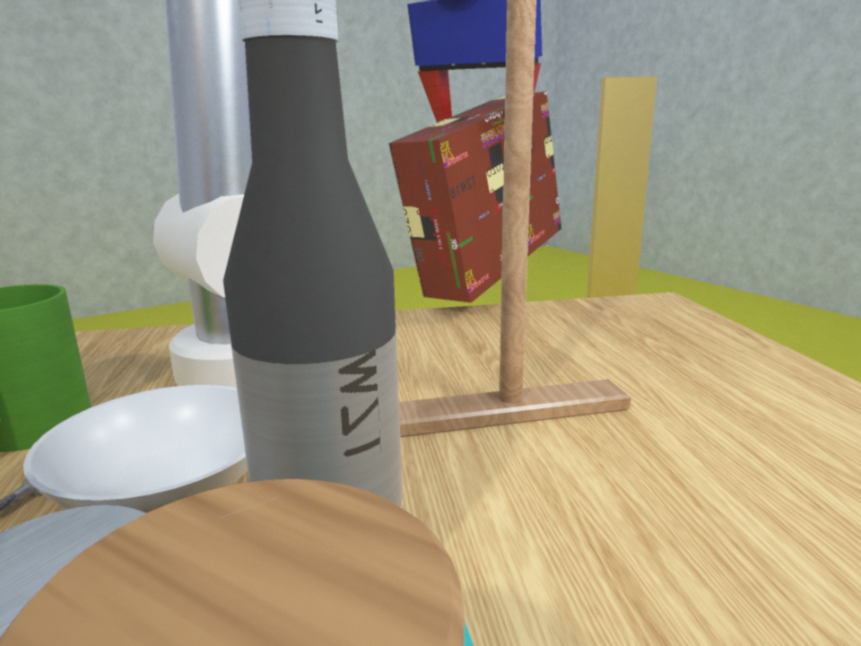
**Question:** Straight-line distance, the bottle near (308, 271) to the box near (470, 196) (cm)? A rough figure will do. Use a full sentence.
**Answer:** A straight line from the bottle near (308, 271) to the box near (470, 196) would be 39 centimetres long.

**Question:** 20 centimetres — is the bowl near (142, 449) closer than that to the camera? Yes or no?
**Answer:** no

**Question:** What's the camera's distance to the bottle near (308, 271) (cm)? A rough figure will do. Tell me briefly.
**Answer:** The depth of the bottle near (308, 271) is 19 centimetres.

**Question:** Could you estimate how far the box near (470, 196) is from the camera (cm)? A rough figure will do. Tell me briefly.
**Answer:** The box near (470, 196) is at a depth of 56 centimetres.

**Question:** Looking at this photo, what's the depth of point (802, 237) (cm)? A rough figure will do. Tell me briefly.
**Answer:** Point (802, 237) lies at roughly 319 centimetres from the camera.

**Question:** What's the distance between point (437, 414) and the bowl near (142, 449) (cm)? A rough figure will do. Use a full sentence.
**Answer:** The bowl near (142, 449) lies at a distance from point (437, 414) of about 18 centimetres.

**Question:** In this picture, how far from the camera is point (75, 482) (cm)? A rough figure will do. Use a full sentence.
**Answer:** From where the picture was taken, point (75, 482) is about 32 centimetres away.

